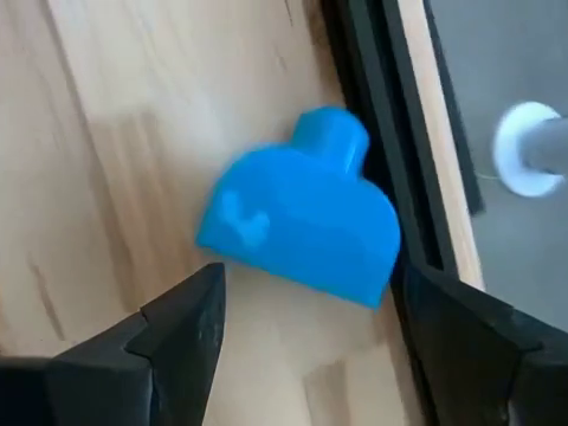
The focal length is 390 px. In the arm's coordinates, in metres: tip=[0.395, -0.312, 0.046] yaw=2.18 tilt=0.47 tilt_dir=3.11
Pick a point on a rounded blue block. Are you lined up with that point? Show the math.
Rounded blue block: pixel (298, 231)
Where the gripper would land: (304, 277)
Error right in the picture: about -0.002 m
Error up in the picture: about 0.015 m
Picture right, in the arm's axes = (cos(yaw), sin(yaw)) = (cos(2.18), sin(2.18)) = (-0.572, 0.820)
Picture up, in the arm's axes = (-sin(yaw), cos(yaw)) = (-0.820, -0.572)
Move = error right * picture right + error up * picture up = -0.002 * (-0.572, 0.820) + 0.015 * (-0.820, -0.572) = (-0.011, -0.010) m
Goal = tip + move = (0.395, -0.312) + (-0.011, -0.010) = (0.384, -0.322) m
Length of the move = sqrt((-0.011)^2 + (-0.010)^2) = 0.015 m
Lined up (within 0.02 m)? 0.015 < 0.02, so yes
